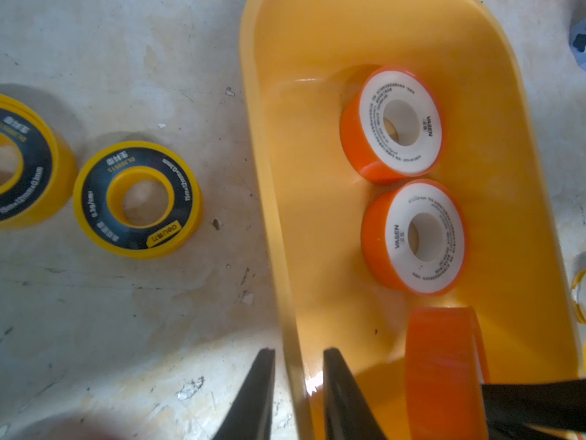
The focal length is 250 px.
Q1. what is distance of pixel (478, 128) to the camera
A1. 156 mm.

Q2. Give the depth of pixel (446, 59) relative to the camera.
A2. 156 mm.

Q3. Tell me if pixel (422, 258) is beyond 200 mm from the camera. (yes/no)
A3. No.

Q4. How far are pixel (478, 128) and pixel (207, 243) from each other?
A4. 186 mm.

